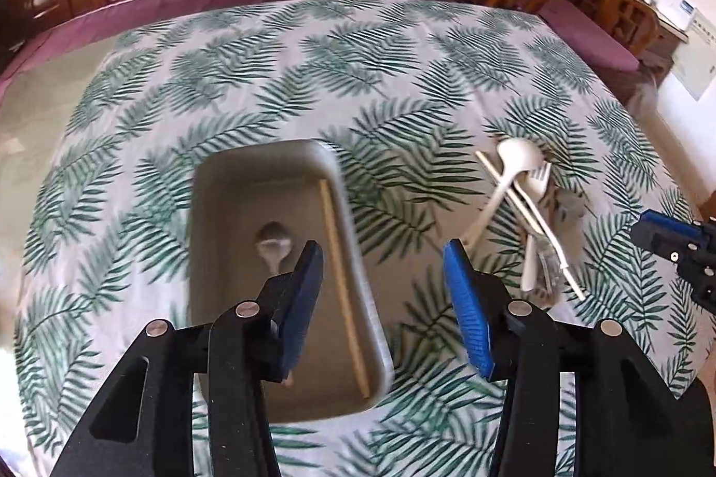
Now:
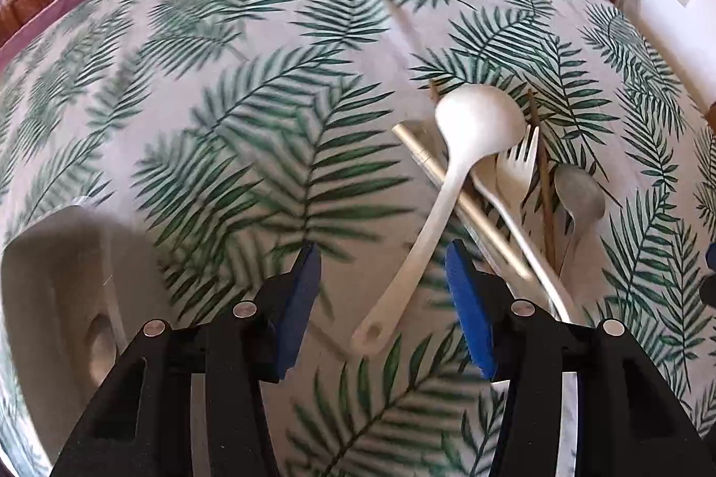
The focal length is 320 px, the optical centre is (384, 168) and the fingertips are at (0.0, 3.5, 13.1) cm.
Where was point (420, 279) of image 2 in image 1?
[486, 226]
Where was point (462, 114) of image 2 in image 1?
[511, 148]
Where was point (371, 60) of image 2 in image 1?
[461, 116]
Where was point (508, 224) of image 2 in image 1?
[531, 208]
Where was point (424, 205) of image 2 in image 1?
[488, 192]
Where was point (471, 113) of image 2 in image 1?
[516, 148]
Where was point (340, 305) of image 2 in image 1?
[445, 231]
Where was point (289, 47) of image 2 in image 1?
[414, 98]
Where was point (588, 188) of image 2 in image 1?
[576, 204]
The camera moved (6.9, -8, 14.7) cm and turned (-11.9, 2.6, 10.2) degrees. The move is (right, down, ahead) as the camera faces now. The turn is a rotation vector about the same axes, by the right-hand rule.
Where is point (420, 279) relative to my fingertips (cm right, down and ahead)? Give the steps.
Same point in image 1: (486, 226)
Lens distortion: small
Without the rotation = (486, 226) rotated by (11.9, -2.6, -10.2) degrees = (472, 142)
Shift in y = 142 - 279 = -137 px
Pixels from centre = 142 - 168 = -26 px
Depth = (focal length · move down - pixels from centre · move ahead) / shift = (320 · (-8) - (-26) · 14.7) / (-137) = (-2560 - (-382.2)) / (-137) = -2177.8 / (-137) = 15.9 cm
Right of the camera ≈ 1.9 cm
Down from the camera ≈ 5.8 cm
From the fingertips = (right, down, depth) - fingertips = (1.9, 5.8, 15.9) - (0.0, 3.5, 13.1) = (1.9, 2.3, 2.8) cm
Between the fingers? no
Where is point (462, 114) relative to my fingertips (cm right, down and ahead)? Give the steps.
Same point in image 1: (511, 148)
Lens distortion: small
Without the rotation = (511, 148) rotated by (11.9, -2.6, -10.2) degrees = (488, 59)
Shift in y = 59 - 114 = -55 px
Pixels from centre = 59 - 168 = -109 px
Depth = (focal length · move down - pixels from centre · move ahead) / shift = (320 · (-8) - (-109) · 14.7) / (-55) = (-2560 - (-1602.3)) / (-55) = -957.7 / (-55) = 17.4 cm
Right of the camera ≈ 4.4 cm
Down from the camera ≈ -3.1 cm
From the fingertips = (right, down, depth) - fingertips = (4.4, -3.1, 17.4) - (0.0, 3.5, 13.1) = (4.4, -6.6, 4.3) cm
Between the fingers? no
